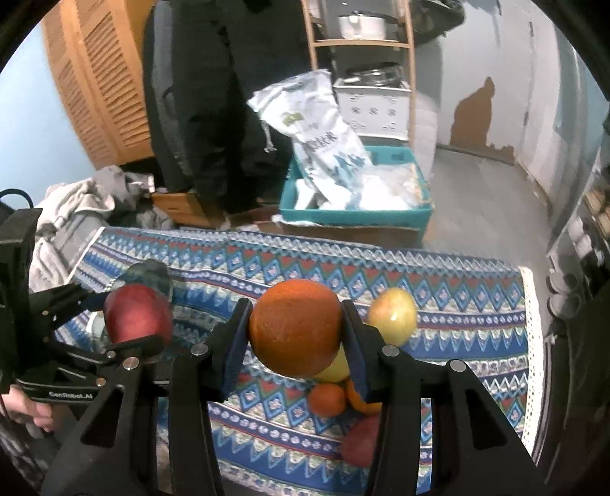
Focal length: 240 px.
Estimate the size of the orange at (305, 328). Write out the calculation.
True size ≈ 4.0 cm
Edges: (249, 324), (340, 331)
Apparent size = √((340 − 249)² + (331 − 324)²) = 91 px
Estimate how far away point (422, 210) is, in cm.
45.2
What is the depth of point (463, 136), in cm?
113.1
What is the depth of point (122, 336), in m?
0.136
